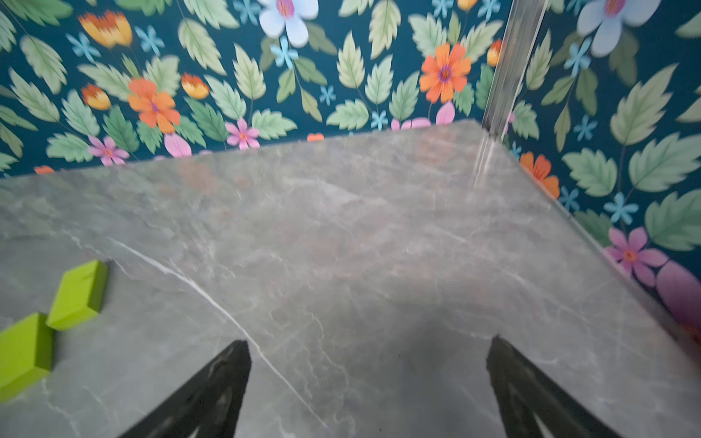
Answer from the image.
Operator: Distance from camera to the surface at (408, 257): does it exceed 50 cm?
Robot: No.
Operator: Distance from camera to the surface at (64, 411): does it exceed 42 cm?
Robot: No.
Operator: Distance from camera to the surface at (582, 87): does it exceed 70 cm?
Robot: No.
